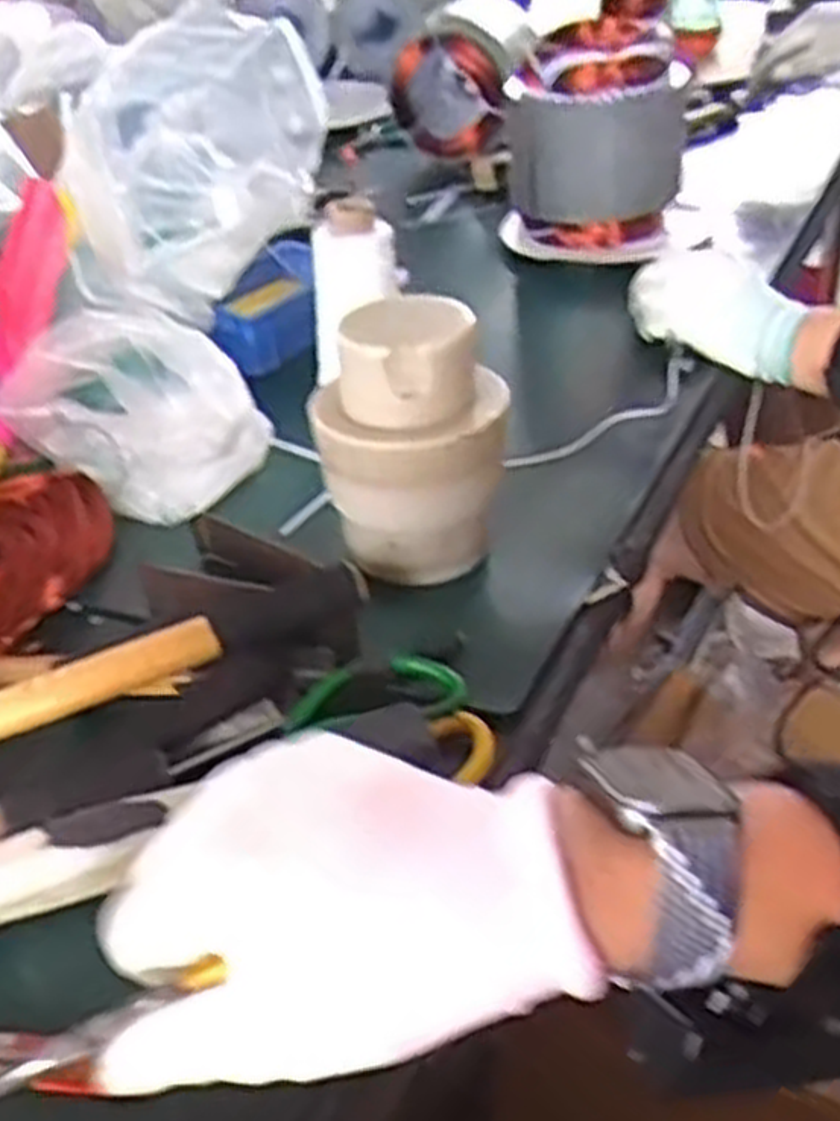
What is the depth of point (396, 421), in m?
0.643
